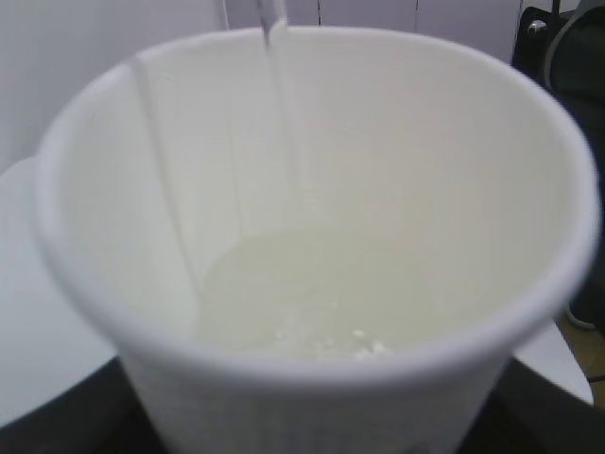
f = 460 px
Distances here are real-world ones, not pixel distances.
Q: Say how far the point at (43,99) is from the point at (19,281).
A: 29.9cm
Q: is the point at (19,281) further away than 18cm from cam
A: yes
Q: Need depth of the point at (592,359) from the camera.
A: The point at (592,359) sits about 106.8cm away.
